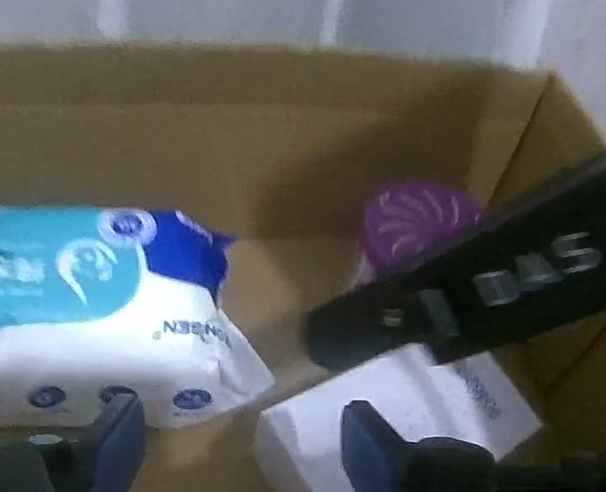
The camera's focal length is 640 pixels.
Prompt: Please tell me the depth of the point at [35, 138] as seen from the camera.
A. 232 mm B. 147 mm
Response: A

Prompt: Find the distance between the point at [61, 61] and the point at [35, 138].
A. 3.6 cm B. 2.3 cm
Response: A

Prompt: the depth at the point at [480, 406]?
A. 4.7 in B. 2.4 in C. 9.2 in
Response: C

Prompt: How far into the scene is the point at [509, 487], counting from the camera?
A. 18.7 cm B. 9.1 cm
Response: B

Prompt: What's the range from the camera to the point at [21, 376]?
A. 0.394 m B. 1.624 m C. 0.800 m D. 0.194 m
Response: D

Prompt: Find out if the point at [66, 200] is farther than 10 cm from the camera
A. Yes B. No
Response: A

